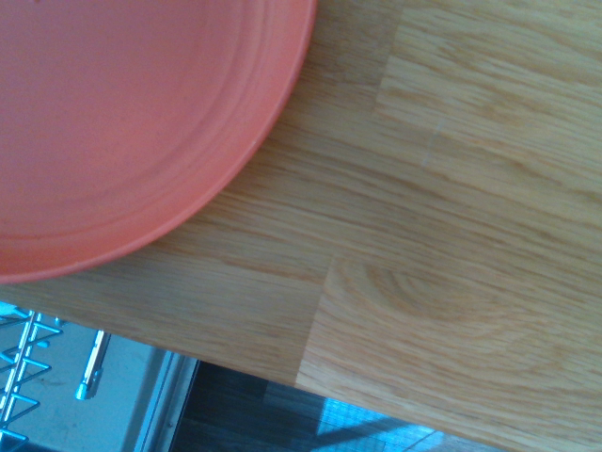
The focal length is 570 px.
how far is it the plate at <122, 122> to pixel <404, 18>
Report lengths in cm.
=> They're about 10.7 cm apart.
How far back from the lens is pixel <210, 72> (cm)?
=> Approximately 20.2 cm.
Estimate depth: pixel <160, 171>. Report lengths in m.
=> Around 0.197 m.
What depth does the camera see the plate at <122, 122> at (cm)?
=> Depth: 20.2 cm.
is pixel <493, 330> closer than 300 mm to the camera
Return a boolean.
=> True
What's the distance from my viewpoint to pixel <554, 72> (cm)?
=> 20.6 cm or so.
